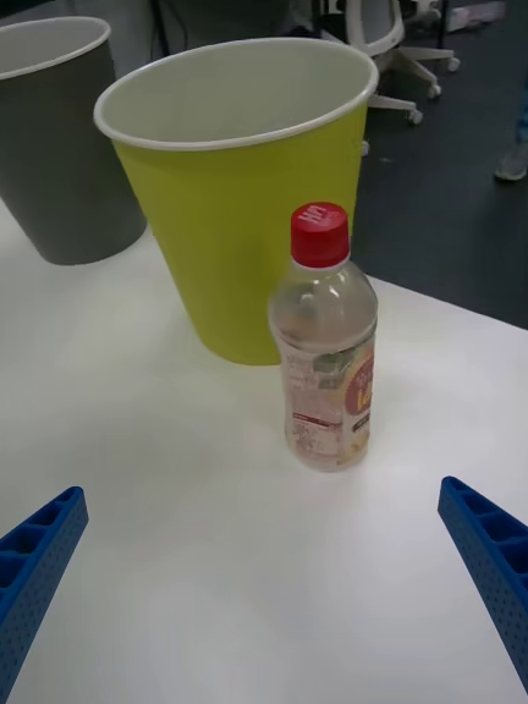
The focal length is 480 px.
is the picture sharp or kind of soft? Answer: it's a bit soft and grainy, so the small print is hard to read.
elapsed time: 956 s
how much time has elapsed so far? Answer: 956 s
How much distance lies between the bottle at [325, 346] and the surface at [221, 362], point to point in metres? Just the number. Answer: 0.214
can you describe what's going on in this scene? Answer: a small clear bottle with a label stands on a white table, in front of two open, tapered bins. blue gripper fingers come in from the lower left and right edges. behind the table there's a dark floor with part of a white office chair on wheels.
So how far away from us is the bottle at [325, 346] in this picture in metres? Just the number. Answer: 0.277
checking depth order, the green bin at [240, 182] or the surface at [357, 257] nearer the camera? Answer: green bin at [240, 182]
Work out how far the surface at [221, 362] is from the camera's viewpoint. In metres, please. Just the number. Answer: 0.477
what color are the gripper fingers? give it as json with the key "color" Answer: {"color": "blue"}
